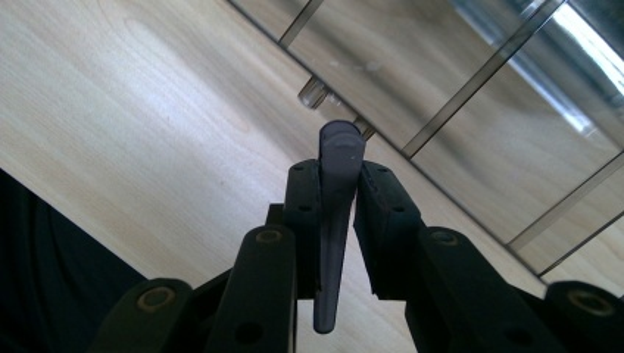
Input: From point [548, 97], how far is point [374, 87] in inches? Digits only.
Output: 4.4
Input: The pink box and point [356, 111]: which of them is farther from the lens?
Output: no pink box in view
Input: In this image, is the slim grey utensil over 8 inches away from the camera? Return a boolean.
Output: false
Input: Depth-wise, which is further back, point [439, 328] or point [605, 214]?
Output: point [605, 214]
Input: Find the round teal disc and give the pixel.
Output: not visible
